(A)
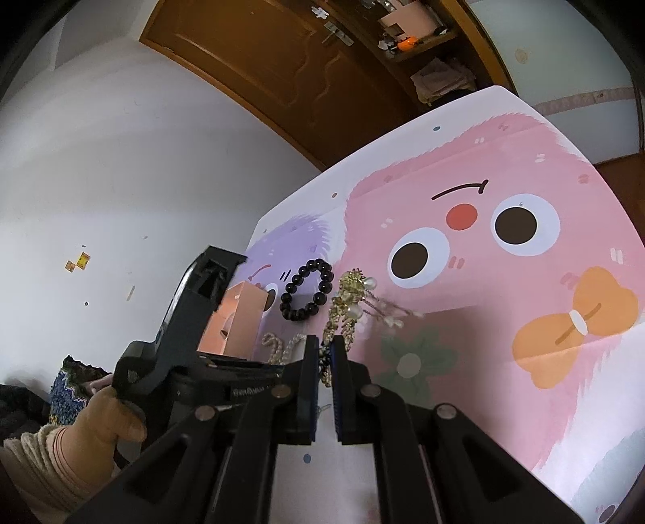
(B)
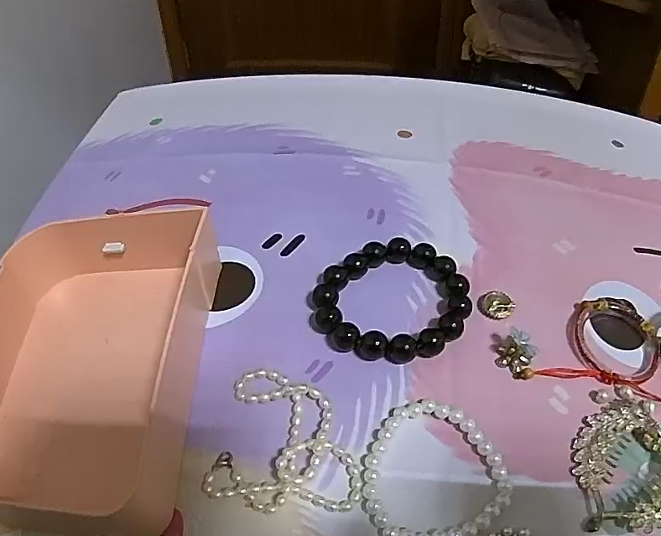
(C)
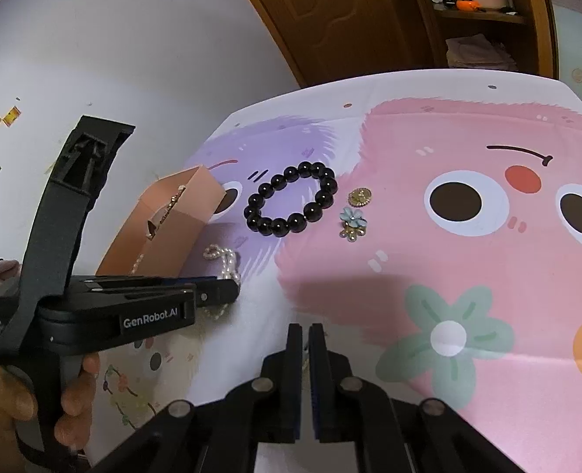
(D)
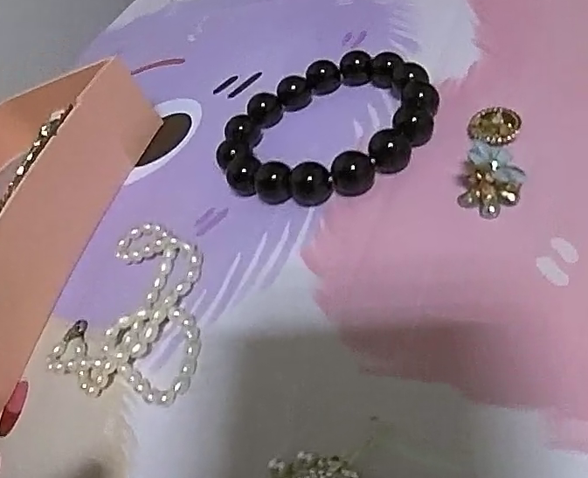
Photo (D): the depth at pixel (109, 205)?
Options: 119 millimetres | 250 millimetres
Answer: 250 millimetres
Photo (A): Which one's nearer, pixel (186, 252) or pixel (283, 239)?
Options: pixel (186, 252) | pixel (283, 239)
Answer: pixel (283, 239)
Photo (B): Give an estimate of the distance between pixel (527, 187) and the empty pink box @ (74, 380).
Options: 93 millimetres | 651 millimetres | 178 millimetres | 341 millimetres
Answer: 341 millimetres
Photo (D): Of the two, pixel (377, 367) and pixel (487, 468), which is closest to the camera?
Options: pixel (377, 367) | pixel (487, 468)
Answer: pixel (487, 468)
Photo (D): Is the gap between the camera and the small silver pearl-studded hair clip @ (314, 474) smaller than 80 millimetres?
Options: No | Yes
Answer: No
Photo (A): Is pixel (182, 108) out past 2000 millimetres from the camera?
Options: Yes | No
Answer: No
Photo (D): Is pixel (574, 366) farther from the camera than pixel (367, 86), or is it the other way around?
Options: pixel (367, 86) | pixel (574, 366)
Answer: pixel (367, 86)
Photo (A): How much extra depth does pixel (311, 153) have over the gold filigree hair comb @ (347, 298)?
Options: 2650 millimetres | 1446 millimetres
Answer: 1446 millimetres
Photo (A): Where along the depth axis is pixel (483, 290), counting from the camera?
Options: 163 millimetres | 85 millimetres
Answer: 163 millimetres
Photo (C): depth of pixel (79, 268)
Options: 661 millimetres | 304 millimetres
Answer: 661 millimetres
